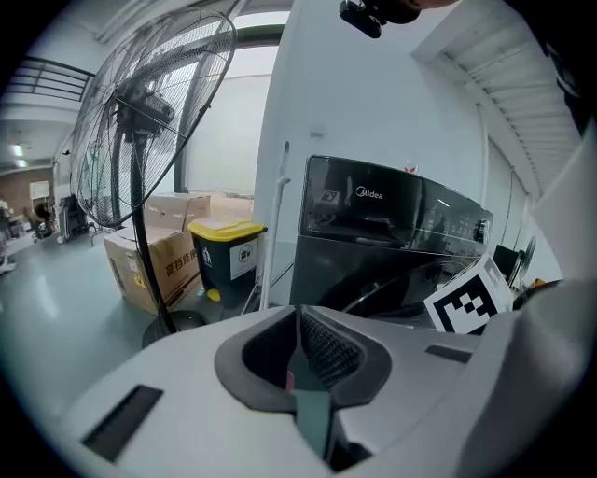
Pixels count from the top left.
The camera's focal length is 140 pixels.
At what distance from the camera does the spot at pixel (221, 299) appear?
around 87.3 cm

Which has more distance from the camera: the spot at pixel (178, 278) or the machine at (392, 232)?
the spot at pixel (178, 278)

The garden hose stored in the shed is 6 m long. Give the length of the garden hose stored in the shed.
The garden hose stored in the shed is 6 m long.

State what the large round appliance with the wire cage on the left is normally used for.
Blowing air to cool people or a room

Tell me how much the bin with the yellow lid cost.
I can't tell the bin's price from the photo.

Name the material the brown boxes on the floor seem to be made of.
Cardboard

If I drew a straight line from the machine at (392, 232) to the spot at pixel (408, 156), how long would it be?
around 112.2 cm

